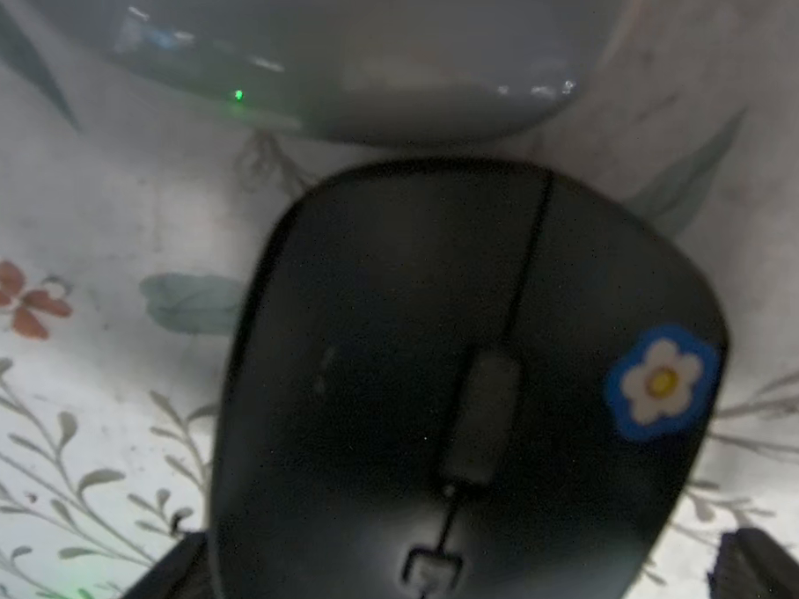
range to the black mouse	7.0 centimeters
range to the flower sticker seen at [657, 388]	6.9 centimeters
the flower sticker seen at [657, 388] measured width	1.4 centimeters
